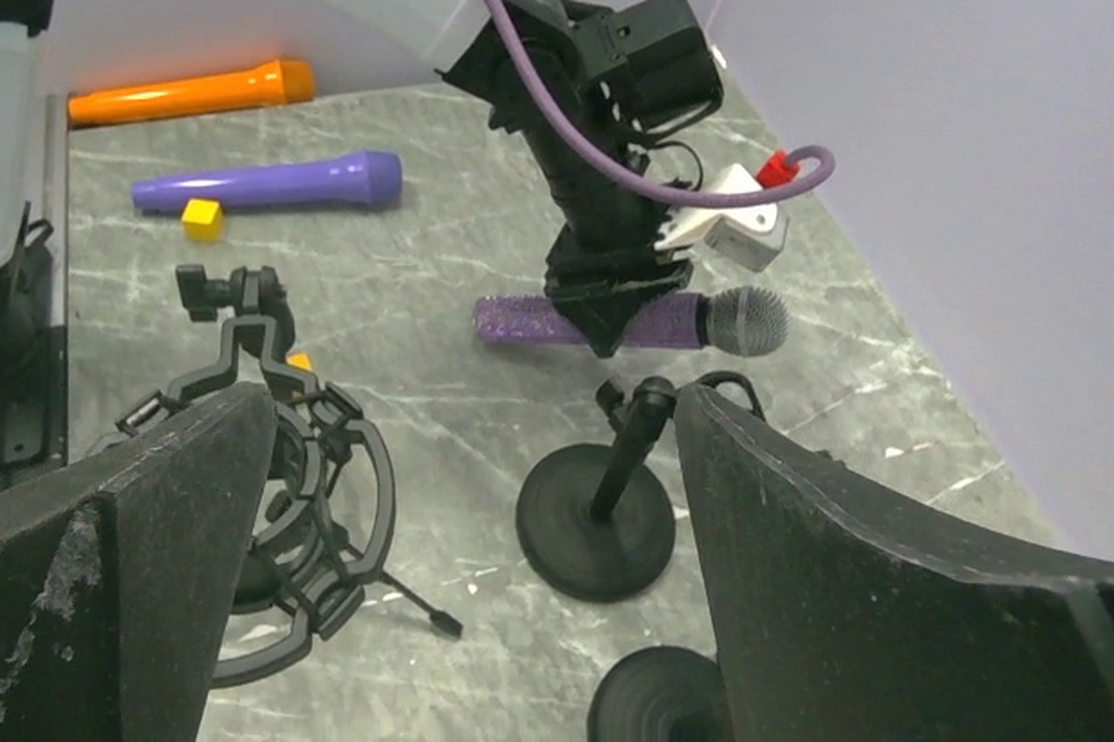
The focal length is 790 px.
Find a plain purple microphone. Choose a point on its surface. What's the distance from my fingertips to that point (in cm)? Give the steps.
Where the fingertips would meet: pixel (469, 403), depth ≈ 14.9 cm
Plain purple microphone: pixel (354, 181), depth ≈ 69.5 cm
Forward = object depth − fingertip depth = 69.5 − 14.9 = 54.6 cm
Right of the fingertips ≈ -12.3 cm
Down from the fingertips ≈ -12.8 cm
Distance = √(forward² + right² + down²) = √(54.6² + (-12.3)² + (-12.8)²) = 57.4 cm
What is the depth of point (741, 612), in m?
0.109
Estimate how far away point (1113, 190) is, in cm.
53.2
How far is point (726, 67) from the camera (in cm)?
92.6
